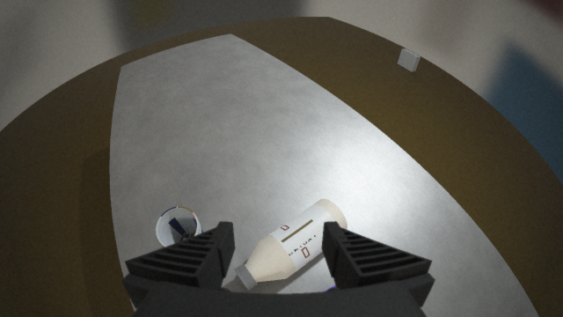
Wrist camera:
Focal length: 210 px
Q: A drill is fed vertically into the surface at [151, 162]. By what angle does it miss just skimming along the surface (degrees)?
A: 90
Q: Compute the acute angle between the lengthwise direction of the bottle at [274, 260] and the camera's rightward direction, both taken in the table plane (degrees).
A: 37
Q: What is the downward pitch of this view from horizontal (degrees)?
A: 48
